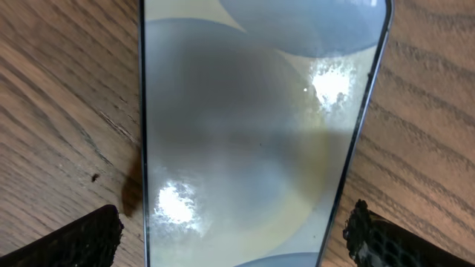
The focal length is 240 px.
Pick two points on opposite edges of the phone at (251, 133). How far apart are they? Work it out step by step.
Actual size ≈ 8.3 cm
Edges: (142, 133), (358, 133)
Size in pixels = 358 − 142 = 216 px
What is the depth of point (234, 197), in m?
0.10
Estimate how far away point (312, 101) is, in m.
0.09
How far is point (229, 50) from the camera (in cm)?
8.1
